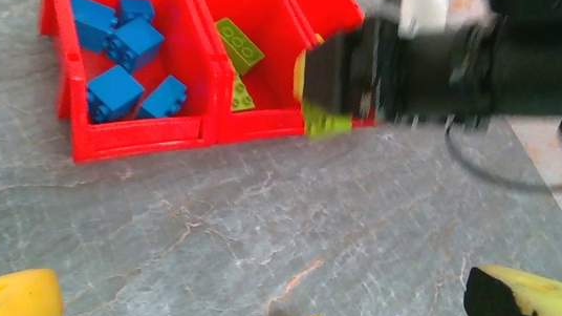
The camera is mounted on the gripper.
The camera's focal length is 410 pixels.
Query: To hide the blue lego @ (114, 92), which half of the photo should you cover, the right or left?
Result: left
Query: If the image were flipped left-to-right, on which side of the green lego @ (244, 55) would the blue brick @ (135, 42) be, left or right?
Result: right
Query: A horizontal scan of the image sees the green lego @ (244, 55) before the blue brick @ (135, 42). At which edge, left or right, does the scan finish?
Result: left
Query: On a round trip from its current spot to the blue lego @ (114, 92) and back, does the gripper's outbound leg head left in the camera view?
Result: yes
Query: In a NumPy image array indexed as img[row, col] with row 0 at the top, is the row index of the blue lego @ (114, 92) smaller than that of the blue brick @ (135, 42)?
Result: no
